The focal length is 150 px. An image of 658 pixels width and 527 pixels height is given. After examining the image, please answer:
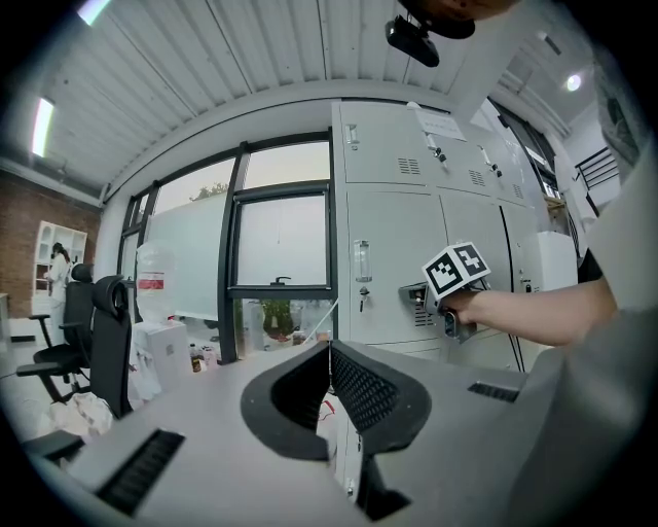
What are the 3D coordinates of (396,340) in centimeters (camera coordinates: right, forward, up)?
(17.8, 36.5, -19.8)

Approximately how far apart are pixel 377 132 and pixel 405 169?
18.5cm

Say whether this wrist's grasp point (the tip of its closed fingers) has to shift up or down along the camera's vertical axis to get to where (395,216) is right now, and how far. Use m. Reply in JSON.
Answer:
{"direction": "up", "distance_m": 0.187}

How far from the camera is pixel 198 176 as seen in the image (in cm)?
141.8

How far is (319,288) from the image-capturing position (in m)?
1.066

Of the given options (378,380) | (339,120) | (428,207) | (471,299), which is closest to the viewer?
(378,380)

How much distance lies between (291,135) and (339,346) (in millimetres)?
1935

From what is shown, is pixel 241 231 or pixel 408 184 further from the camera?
pixel 241 231

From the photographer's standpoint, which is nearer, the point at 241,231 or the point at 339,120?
the point at 339,120

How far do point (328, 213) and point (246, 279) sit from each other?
2.770 feet

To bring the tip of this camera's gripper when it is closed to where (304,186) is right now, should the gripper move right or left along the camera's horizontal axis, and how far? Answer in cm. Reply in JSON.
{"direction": "left", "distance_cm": 20.0}

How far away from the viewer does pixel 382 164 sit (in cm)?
42.5

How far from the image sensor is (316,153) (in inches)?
51.47

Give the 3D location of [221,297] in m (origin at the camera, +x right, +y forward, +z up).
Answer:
(-0.863, 1.097, -0.270)

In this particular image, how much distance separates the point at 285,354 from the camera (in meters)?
0.086

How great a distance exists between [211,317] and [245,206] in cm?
105.1

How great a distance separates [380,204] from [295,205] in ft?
3.114

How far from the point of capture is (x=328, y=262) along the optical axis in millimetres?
1091

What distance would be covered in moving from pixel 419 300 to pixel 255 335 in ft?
4.446

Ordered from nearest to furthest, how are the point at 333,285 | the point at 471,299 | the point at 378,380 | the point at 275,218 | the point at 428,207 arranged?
the point at 378,380 < the point at 471,299 < the point at 428,207 < the point at 333,285 < the point at 275,218

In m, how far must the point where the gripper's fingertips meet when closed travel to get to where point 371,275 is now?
0.298

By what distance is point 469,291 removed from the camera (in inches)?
8.04

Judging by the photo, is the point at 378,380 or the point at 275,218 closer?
the point at 378,380

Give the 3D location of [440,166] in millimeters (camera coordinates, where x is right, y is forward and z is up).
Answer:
(385, 412, 339)

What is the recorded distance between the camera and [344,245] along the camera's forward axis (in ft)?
1.320

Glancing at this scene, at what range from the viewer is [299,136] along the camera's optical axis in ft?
4.363

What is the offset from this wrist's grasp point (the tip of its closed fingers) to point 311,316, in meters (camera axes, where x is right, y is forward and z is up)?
(-0.145, 1.065, -0.353)
